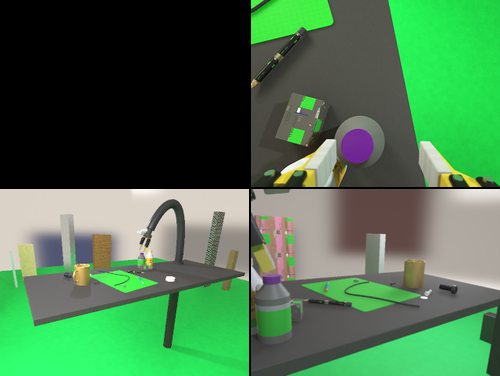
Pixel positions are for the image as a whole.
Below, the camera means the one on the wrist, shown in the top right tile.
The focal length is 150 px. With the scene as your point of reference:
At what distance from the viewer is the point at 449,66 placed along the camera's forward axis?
1306 millimetres

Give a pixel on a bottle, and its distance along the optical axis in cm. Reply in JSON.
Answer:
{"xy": [359, 141], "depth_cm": 13.5}

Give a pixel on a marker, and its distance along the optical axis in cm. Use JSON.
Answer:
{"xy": [278, 56], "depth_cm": 26.1}

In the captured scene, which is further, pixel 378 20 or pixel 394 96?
pixel 378 20

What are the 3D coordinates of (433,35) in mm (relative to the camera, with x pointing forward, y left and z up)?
(1363, -541, 541)

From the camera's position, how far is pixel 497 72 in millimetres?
1315

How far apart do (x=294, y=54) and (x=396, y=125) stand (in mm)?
230

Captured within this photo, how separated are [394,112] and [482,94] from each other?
1342mm

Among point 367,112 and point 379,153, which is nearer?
point 379,153

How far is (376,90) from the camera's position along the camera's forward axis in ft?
0.883

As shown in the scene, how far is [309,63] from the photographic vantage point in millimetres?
274

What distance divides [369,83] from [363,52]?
64 millimetres

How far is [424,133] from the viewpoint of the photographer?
1172 mm

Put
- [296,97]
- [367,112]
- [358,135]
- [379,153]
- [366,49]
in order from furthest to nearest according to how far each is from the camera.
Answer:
[366,49]
[367,112]
[296,97]
[379,153]
[358,135]

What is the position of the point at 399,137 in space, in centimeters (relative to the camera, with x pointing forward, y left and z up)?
(25.4, -4.2, -7.6)

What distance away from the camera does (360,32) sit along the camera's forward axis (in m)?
0.292

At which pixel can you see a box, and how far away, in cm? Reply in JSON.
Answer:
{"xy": [302, 120], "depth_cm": 21.3}

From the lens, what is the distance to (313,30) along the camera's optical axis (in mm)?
289

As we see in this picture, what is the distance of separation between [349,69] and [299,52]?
0.328ft

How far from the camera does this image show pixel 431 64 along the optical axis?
1300 mm
